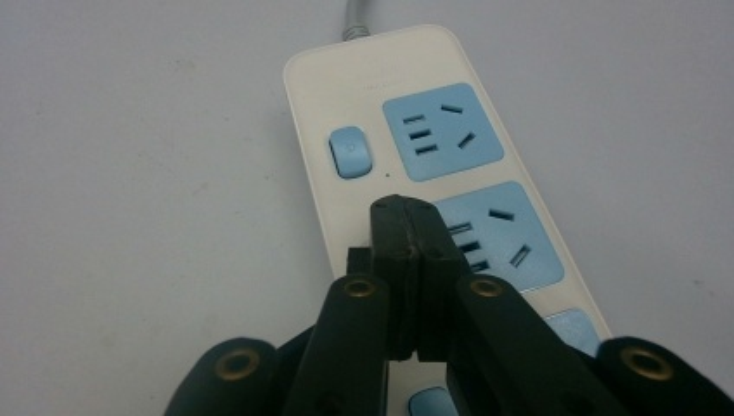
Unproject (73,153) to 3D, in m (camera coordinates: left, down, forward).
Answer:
(0.127, -0.023, 0.161)

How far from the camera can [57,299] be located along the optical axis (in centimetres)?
13.7

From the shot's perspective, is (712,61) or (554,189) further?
(712,61)

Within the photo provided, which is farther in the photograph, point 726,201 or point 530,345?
point 726,201

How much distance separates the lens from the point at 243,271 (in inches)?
5.54

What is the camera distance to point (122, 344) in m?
0.130

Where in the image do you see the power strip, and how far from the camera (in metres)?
[347,89], 0.138 metres

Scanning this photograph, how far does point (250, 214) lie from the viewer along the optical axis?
0.493 feet

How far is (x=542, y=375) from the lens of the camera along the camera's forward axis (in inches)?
2.00

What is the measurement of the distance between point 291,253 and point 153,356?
58 millimetres

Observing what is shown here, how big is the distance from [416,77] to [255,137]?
0.074 metres

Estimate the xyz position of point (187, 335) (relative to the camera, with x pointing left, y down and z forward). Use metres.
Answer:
(0.063, 0.045, 0.131)

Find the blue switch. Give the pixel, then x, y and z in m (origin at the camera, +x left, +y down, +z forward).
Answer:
[352,151], at (0.005, -0.018, 0.125)

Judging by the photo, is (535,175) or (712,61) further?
(712,61)

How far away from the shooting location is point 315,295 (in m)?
0.137

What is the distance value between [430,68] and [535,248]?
7.6cm

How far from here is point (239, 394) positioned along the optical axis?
2.03 inches

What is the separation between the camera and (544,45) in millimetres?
186
